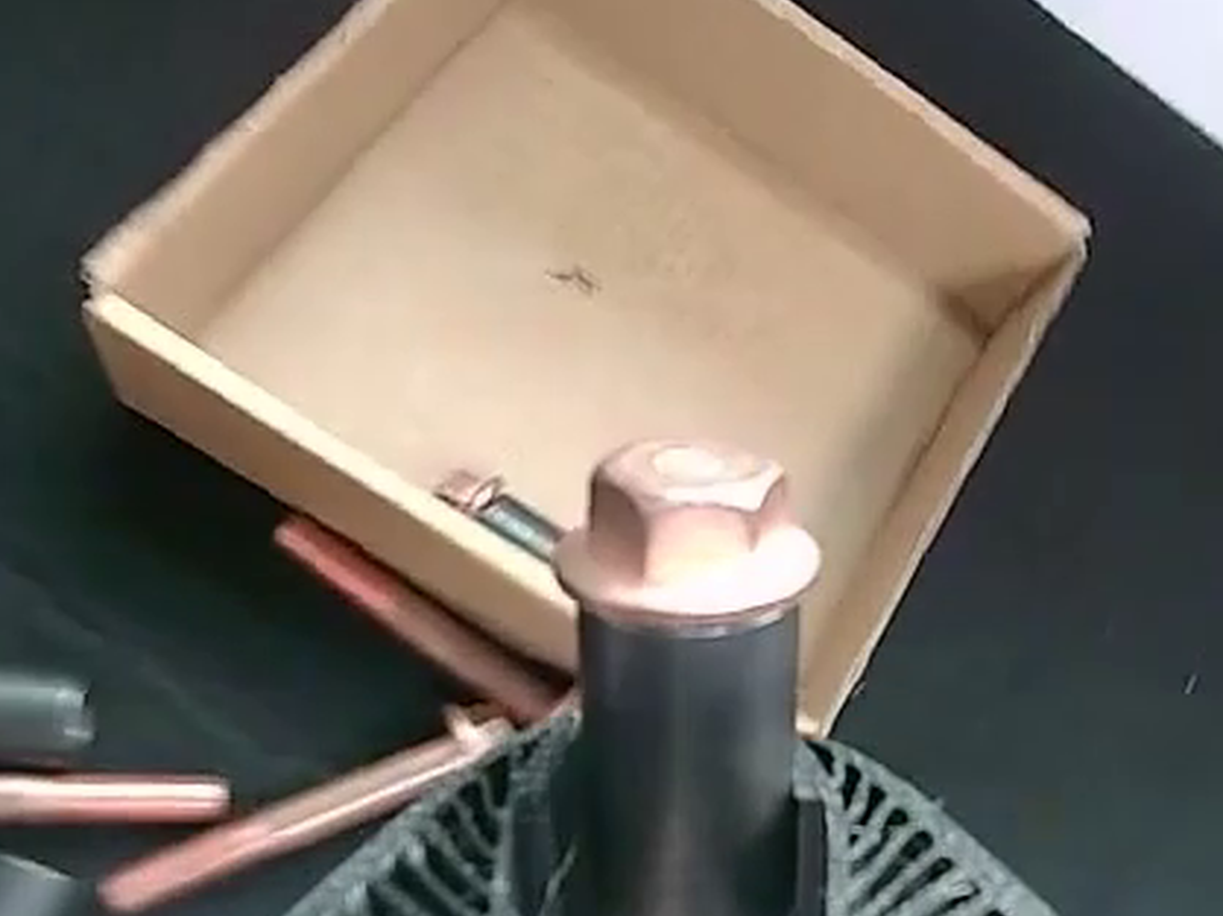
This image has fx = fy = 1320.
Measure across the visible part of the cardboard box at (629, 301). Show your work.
Physical size ~ 16.6 cm
Opposite edges: (279, 82), (948, 502)
Size in pixels = sqrt((948 - 279)**2 + (502 - 82)**2) = 790 px
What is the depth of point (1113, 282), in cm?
38.0
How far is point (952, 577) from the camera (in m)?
0.33
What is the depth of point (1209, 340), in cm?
38.5
